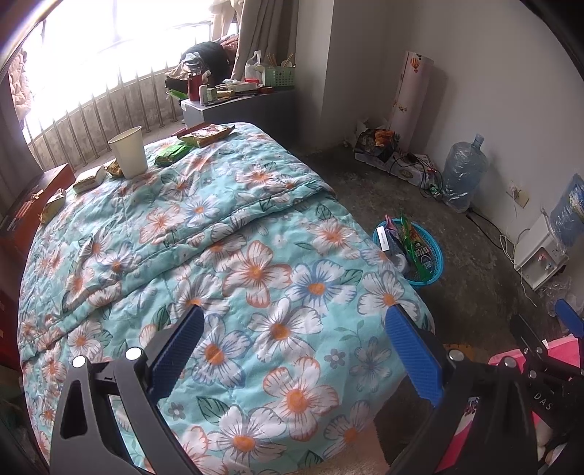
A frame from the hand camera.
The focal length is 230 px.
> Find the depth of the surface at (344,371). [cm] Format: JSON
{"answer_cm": 17.0}
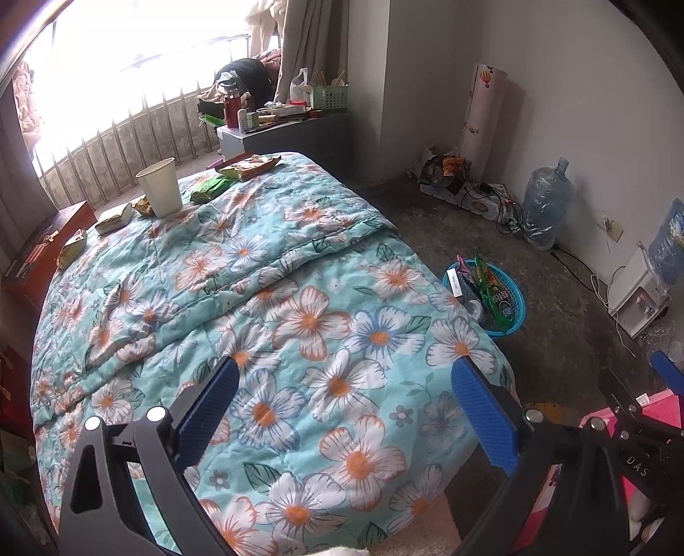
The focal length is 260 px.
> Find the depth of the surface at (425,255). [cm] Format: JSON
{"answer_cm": 101.3}
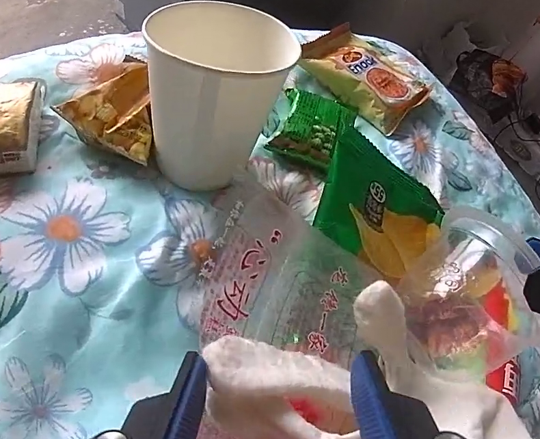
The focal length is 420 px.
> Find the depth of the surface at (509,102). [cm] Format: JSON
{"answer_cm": 110.0}
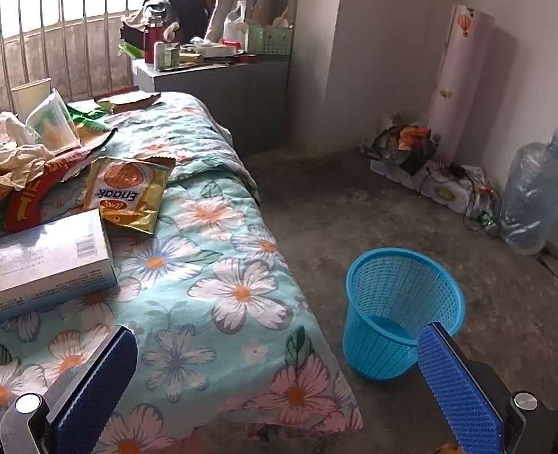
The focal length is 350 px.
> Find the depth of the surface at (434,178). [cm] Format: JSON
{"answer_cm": 127.5}
